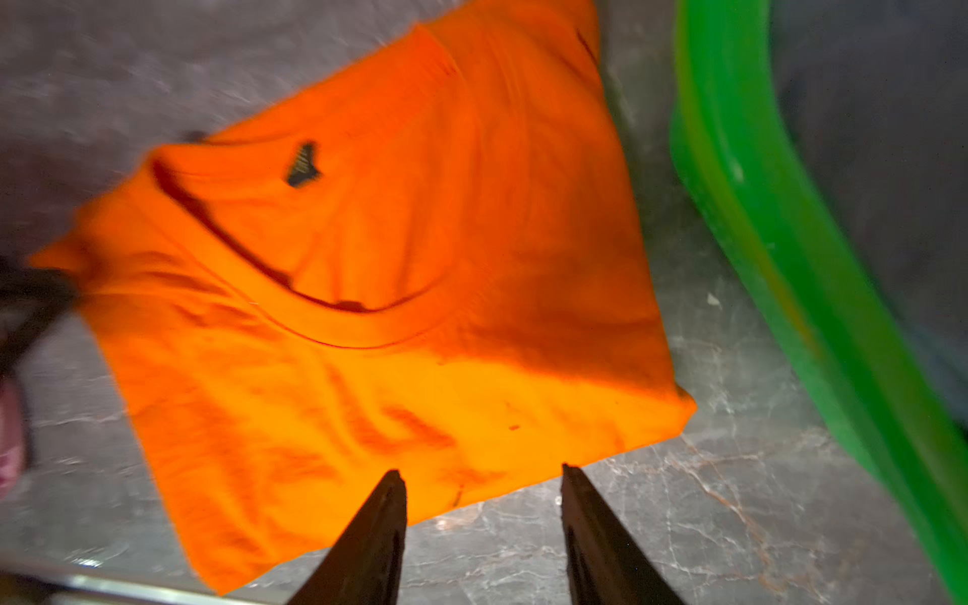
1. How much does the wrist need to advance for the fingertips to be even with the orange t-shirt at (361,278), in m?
about 0.087 meters
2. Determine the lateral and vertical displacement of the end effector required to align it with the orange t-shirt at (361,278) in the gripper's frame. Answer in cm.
left by 5.7 centimeters; up by 2.2 centimeters
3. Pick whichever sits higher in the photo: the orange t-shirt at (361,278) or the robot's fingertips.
the orange t-shirt at (361,278)
